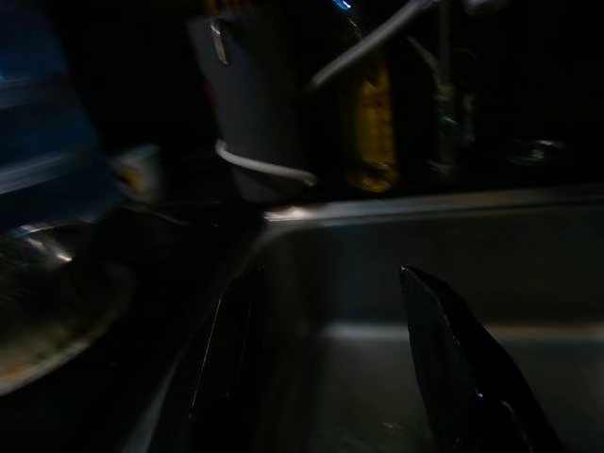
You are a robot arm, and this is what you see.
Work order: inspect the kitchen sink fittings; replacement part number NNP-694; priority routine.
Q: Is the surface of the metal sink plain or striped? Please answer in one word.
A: Plain
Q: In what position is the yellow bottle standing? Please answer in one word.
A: Upright
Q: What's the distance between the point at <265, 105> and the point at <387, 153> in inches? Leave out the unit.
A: 6.3
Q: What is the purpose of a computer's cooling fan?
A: It moves air through the computer to carry heat away from its components.
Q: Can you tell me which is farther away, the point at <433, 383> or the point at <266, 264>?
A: point at <266, 264>
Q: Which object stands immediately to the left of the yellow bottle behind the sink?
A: A grey container
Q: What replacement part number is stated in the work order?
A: NNP-694
